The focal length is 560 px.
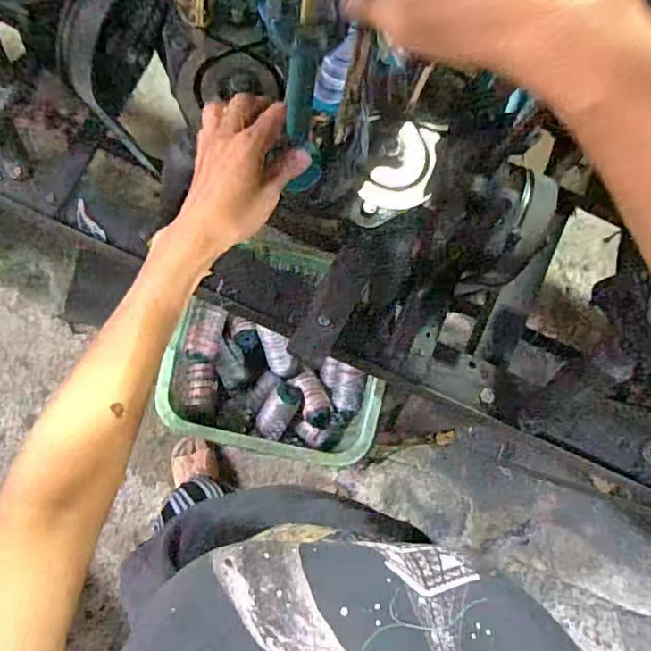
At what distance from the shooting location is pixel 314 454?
2.879 feet

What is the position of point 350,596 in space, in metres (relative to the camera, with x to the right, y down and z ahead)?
(0.012, 0.130, 0.254)

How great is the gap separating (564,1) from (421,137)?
313 millimetres

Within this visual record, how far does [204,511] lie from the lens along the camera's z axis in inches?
19.38

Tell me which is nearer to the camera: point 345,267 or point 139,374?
point 139,374

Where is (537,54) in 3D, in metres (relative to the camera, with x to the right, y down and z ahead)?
(0.084, -0.106, 0.236)

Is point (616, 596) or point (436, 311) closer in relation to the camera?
point (436, 311)

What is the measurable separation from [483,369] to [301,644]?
49.7cm

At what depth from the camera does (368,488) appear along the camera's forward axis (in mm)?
1212

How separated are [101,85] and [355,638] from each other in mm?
573

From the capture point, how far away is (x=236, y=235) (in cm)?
39.7

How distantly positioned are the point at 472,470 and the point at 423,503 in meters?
0.135

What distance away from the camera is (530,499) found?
4.103 feet

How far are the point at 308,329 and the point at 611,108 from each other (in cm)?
44.5

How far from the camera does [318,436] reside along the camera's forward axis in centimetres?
96.8

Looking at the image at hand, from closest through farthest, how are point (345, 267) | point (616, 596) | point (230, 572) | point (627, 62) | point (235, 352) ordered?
point (627, 62) → point (230, 572) → point (345, 267) → point (235, 352) → point (616, 596)

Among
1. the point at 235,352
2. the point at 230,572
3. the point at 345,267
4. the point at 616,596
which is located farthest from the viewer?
the point at 616,596

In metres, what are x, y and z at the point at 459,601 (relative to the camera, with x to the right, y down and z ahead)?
(0.064, 0.133, 0.256)

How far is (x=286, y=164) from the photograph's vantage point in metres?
0.419

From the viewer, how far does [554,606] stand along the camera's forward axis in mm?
1208

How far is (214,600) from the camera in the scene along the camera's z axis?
24.5 cm

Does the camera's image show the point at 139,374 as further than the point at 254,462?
No

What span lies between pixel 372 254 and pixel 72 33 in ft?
1.178
